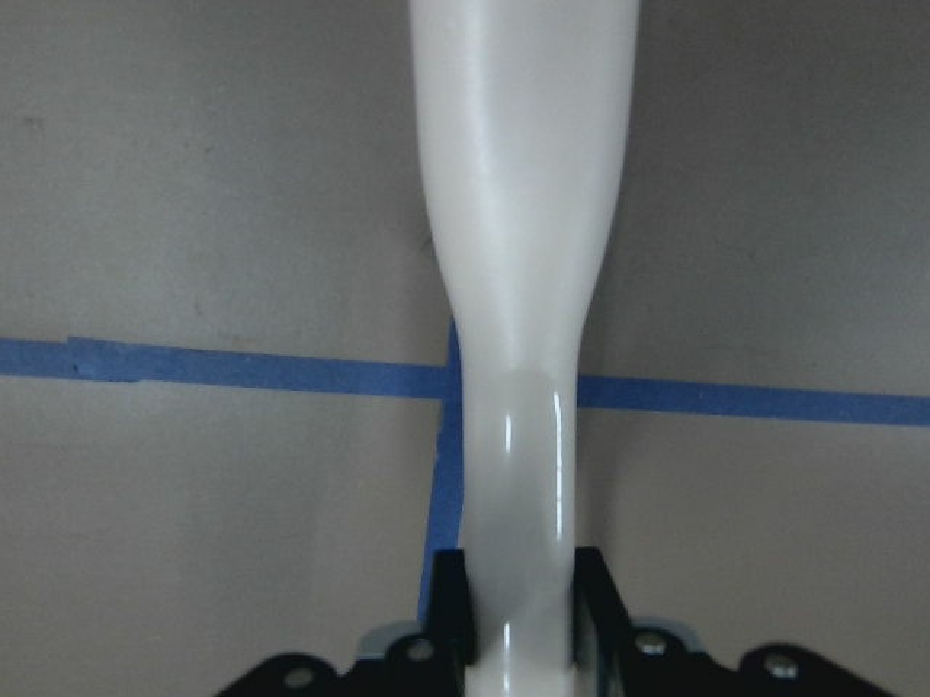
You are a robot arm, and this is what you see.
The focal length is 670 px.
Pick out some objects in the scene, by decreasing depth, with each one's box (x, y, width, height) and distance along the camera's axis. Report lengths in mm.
blue tape: [418, 325, 46, 295]; 197 mm
blue tape: [578, 376, 352, 51]; 192 mm
blue tape: [0, 338, 446, 61]; 171 mm

